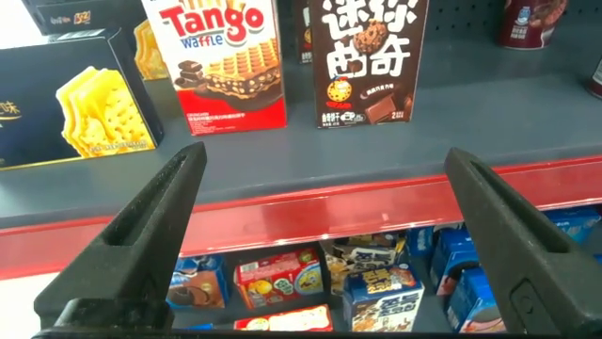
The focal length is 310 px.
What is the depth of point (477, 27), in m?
0.471
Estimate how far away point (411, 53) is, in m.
0.259
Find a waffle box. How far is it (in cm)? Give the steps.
Position in the image: (226, 61)
Edge pixels: (167, 68), (279, 57)
Apparent span = √((279 − 167)² + (68 − 57)²) = 113 px
Physical span ≈ 9.7 cm
Distance from the camera = focal length × physical span ÷ apparent span = 310 × 9.7 ÷ 113 = 26.6 cm
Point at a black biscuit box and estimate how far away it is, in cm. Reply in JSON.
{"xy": [71, 94], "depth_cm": 25.8}
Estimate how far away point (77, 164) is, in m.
0.294
